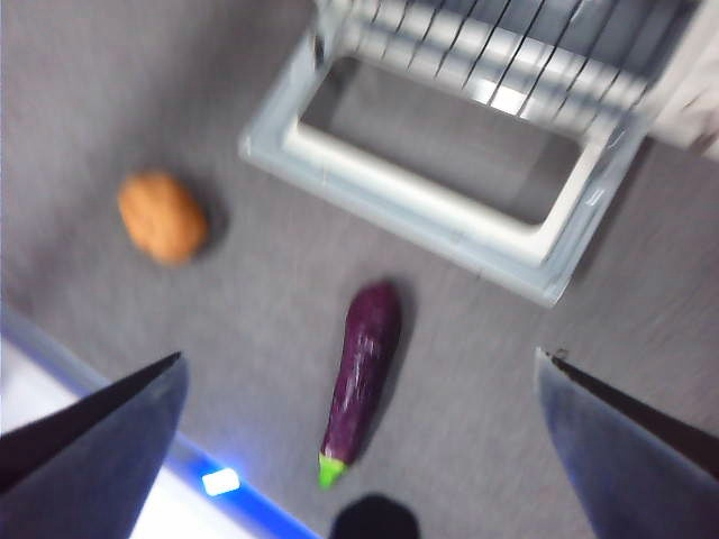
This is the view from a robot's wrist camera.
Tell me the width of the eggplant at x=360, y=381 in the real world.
Roughly 4cm.
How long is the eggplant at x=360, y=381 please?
Roughly 15cm.
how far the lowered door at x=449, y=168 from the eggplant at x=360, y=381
Roughly 20cm.
